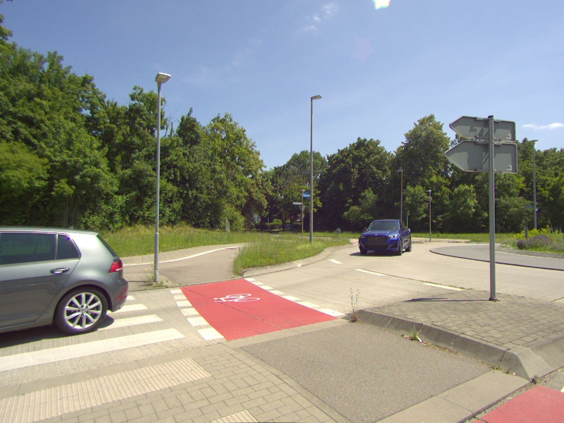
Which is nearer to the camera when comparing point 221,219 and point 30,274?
point 30,274

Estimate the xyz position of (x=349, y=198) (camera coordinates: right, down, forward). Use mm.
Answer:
(11692, -2234, 61346)

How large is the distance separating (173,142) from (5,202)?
11664 millimetres

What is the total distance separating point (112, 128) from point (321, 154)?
59.6 meters

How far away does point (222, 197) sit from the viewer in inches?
1208

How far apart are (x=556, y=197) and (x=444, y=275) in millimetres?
56595

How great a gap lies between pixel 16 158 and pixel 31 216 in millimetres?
3442

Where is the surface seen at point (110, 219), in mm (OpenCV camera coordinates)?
(-9852, 410, 19540)

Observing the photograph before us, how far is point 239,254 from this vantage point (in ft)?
42.6

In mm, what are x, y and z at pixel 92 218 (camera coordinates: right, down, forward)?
(-10422, 365, 18624)

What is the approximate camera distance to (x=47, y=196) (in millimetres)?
16689

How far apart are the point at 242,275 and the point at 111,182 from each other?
13603mm

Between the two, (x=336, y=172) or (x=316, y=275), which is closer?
(x=316, y=275)

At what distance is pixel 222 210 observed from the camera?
31.7 m

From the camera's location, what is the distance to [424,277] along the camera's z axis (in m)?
9.20

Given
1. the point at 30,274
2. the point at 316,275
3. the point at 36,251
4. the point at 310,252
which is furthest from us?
the point at 310,252

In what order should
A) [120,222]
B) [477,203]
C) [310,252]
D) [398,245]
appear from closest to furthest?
1. [310,252]
2. [398,245]
3. [120,222]
4. [477,203]

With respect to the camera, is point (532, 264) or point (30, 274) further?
point (532, 264)

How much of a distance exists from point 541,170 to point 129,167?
6262 cm

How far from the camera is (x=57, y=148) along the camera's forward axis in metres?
16.4

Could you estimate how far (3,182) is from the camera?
1349 centimetres

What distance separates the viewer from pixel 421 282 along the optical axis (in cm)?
847

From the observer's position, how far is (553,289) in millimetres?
7394
